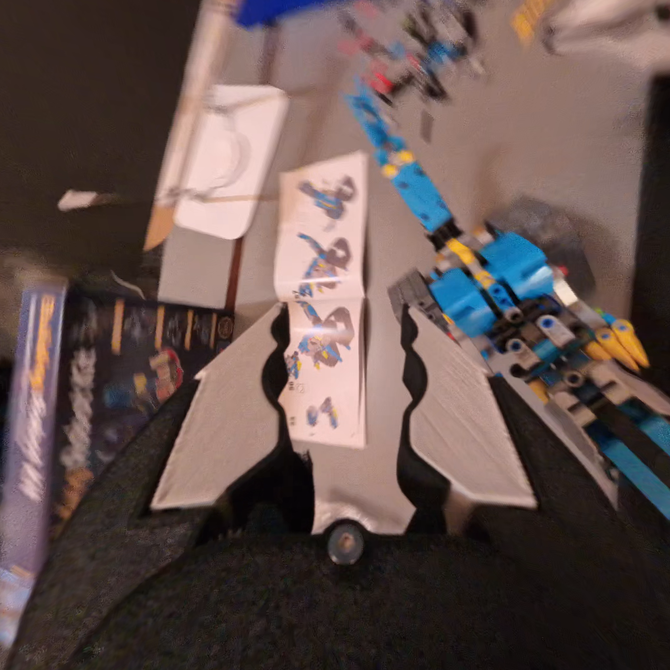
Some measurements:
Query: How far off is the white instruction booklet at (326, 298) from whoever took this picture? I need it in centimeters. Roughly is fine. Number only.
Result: 41
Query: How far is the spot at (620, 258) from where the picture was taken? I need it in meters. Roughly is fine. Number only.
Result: 0.28
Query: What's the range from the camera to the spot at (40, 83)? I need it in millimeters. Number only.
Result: 292
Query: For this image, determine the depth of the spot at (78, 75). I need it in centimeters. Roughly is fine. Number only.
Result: 30
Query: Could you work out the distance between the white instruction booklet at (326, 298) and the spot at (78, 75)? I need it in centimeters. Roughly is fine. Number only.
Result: 31
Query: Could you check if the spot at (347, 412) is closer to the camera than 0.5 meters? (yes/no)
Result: yes
